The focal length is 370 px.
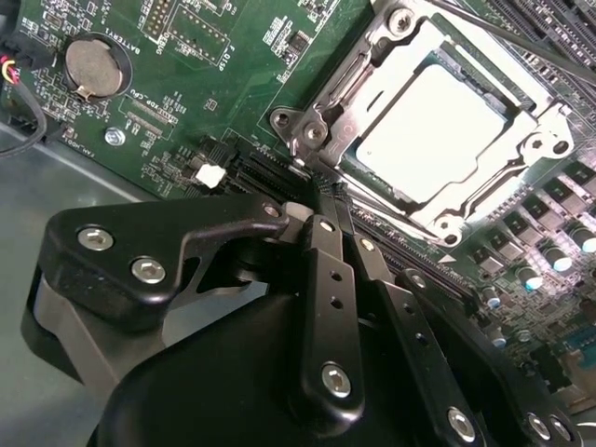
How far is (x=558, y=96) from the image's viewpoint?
13.2 cm

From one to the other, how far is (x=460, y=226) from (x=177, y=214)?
12.8 cm

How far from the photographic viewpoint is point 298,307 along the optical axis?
0.272ft

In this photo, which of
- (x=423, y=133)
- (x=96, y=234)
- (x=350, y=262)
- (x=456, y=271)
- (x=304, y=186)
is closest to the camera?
(x=96, y=234)

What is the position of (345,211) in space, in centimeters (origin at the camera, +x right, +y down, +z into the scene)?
(1.8, -0.4, 13.7)

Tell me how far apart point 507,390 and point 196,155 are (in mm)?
131

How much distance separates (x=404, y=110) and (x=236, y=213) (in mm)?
73

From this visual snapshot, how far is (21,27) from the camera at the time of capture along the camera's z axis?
0.428 feet

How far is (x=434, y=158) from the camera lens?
0.14 metres

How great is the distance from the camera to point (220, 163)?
0.14 m

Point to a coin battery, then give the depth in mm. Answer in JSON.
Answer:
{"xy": [94, 68], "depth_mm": 131}

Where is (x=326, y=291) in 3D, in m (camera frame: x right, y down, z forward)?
(0.007, 0.016, 0.085)

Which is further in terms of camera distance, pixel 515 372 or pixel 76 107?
pixel 76 107

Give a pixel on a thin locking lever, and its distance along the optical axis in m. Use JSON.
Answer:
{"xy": [518, 39], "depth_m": 0.122}

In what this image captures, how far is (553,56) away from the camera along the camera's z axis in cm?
12.5

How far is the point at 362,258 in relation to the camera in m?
0.11

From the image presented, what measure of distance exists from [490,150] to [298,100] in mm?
75

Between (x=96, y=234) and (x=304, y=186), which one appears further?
(x=304, y=186)

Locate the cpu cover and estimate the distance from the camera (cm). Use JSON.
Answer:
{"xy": [372, 70], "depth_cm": 12.5}

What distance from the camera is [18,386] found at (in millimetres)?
237
